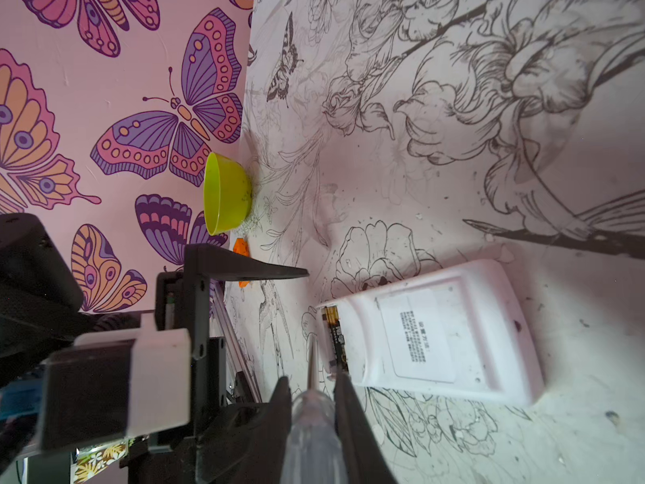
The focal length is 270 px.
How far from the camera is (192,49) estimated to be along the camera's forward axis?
0.410m

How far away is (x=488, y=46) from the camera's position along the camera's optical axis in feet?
0.416

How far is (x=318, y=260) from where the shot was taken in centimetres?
25.2

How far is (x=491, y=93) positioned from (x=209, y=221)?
389 millimetres

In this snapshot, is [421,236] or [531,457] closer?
[531,457]

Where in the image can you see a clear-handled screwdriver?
(311, 440)

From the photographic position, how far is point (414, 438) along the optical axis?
17.0 cm

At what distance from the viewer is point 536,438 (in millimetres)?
118

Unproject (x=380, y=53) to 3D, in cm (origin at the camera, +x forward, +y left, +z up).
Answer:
(18.1, -3.8, 11.9)

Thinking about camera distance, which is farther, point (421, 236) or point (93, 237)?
point (93, 237)

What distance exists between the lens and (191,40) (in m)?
0.405

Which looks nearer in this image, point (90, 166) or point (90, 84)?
point (90, 84)

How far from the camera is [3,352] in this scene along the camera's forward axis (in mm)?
148

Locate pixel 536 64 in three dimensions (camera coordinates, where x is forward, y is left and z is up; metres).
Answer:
(0.112, -0.087, 0.067)

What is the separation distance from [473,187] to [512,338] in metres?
0.065

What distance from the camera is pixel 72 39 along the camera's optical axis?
1.120 ft

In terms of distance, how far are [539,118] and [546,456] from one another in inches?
5.03

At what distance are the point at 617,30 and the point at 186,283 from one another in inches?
8.82
